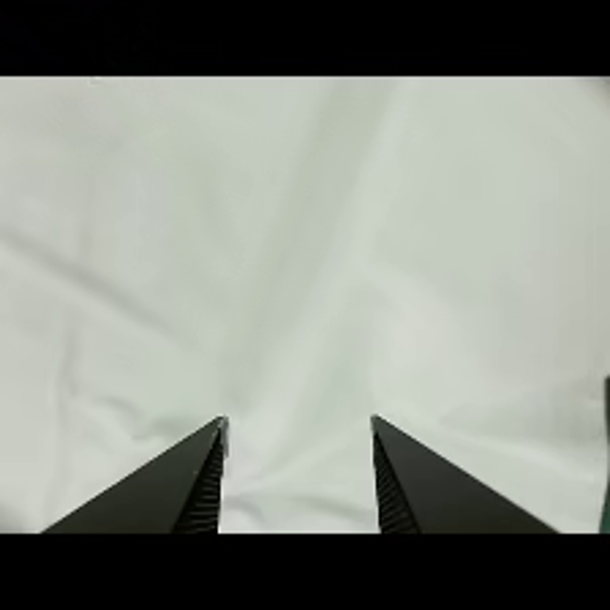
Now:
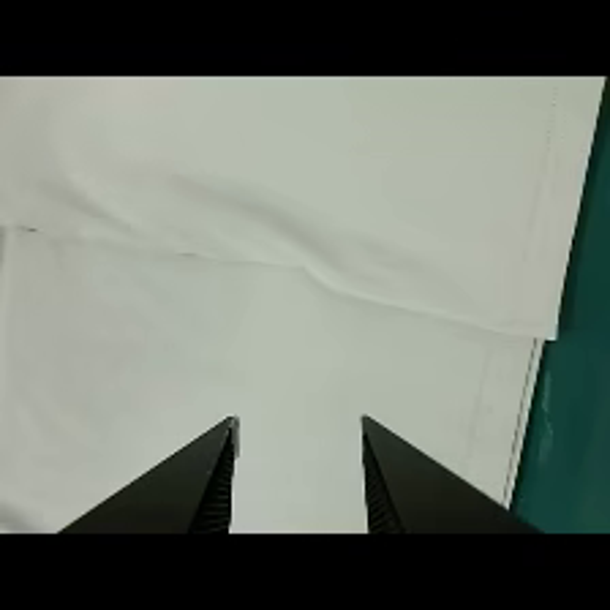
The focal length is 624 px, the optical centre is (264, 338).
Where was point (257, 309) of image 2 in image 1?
[280, 401]
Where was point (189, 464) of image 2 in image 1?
on the gripper
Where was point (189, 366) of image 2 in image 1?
hidden
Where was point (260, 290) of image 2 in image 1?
[282, 382]
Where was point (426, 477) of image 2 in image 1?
on the gripper
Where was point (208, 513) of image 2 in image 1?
on the gripper
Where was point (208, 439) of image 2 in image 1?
on the gripper
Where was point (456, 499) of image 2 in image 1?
on the gripper
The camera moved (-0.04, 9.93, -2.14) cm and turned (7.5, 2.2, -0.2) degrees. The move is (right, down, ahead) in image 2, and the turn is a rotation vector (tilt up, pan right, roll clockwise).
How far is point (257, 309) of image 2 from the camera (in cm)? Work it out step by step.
In image 1: (280, 401)
Lens distortion: small
Without the rotation = (280, 401) rotated by (-7.5, -2.2, 0.2) degrees = (256, 485)
Shift in y = 485 - 309 = 176 px
Pixels from centre = 485 - 338 = 147 px
Depth = (focal length * move down - pixels from centre * move ahead) / shift = (624 * 9.93 - 147 * (-2.14)) / 176 = (6196.32 - (-314.58)) / 176 = 6510.9 / 176 = 37.0 cm
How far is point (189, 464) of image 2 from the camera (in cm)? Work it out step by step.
In image 1: it moves with the camera, so can't triangulate
Estimated depth ~ 13.4 cm
